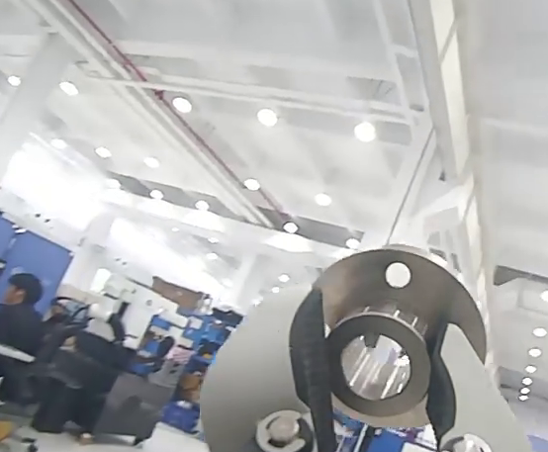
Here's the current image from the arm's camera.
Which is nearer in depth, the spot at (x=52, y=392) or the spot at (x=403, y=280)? The spot at (x=403, y=280).
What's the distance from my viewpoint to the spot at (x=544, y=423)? Approx. 7.29 metres.
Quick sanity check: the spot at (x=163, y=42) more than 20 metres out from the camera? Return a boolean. False
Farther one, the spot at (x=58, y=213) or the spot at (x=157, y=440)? The spot at (x=58, y=213).
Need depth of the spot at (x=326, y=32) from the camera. Approx. 6.10 metres.
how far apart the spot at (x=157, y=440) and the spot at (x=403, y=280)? Approx. 6.06 metres.
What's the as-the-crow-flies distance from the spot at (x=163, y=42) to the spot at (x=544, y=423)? Approx. 8.44 metres.
